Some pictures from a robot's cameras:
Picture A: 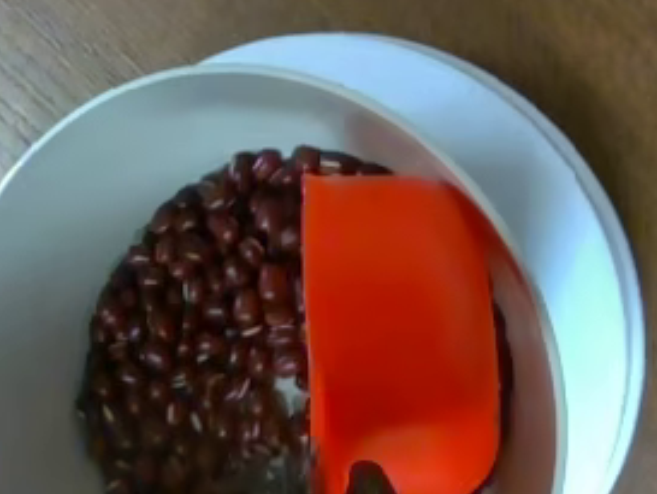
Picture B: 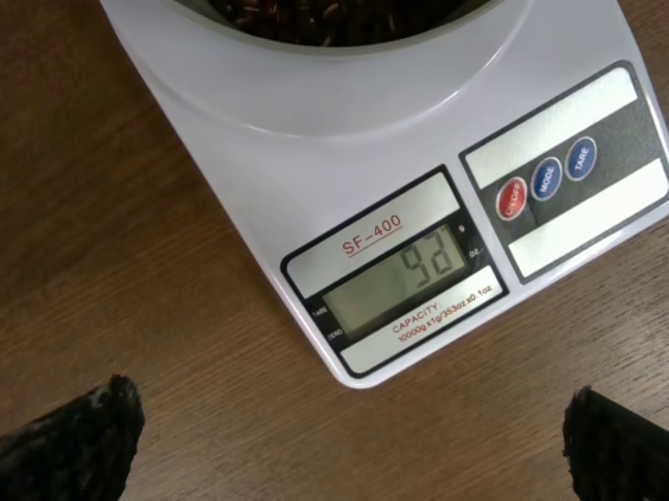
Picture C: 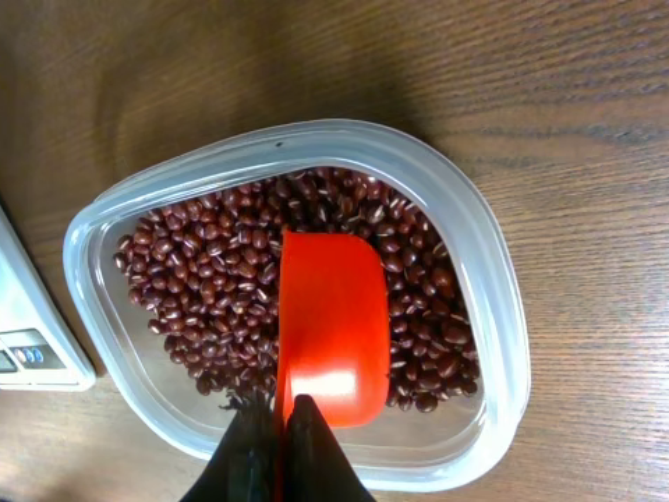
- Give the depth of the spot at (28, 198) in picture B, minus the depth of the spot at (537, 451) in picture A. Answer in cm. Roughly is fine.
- 6cm.
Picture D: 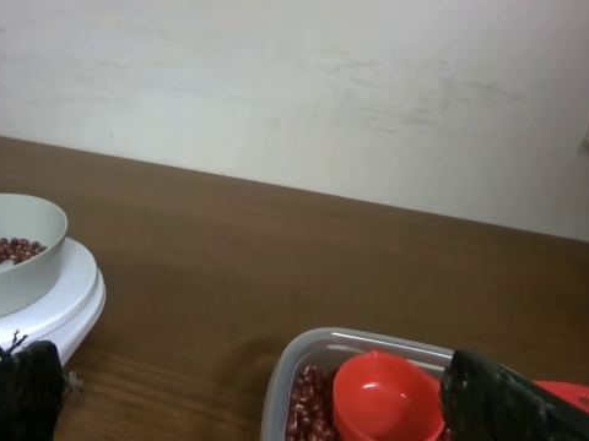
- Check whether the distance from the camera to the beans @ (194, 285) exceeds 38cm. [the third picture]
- Nope.
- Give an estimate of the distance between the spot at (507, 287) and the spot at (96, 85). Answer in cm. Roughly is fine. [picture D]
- 63cm.
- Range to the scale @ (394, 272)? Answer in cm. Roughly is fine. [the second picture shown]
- 16cm.
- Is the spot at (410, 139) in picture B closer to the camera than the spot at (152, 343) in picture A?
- Yep.
